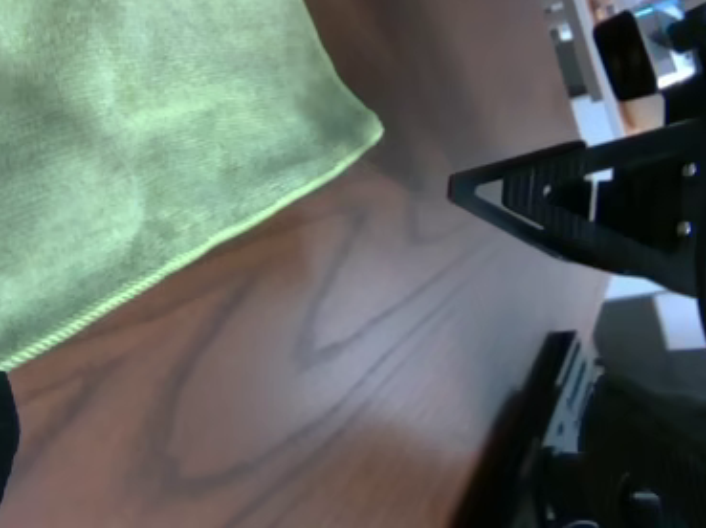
Up/down to aim the gripper at the cloth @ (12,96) (camera frame): Up.
the cloth lateral side relative to the gripper: Left.
jaw tips to the cloth forward along the approach axis: 116 mm.
